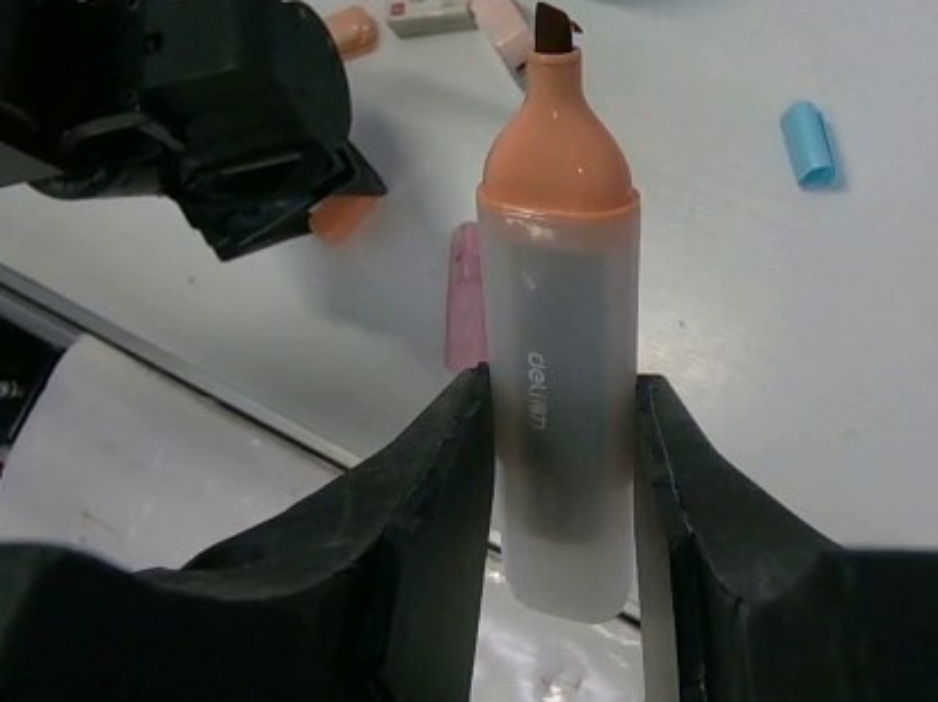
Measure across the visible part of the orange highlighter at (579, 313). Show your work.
True size ≈ 2.2 cm
Edges: (486, 313), (637, 313)
Apparent size = 637 − 486 = 151 px
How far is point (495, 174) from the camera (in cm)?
12.3
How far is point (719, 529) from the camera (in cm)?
8.3
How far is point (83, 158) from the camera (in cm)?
32.1
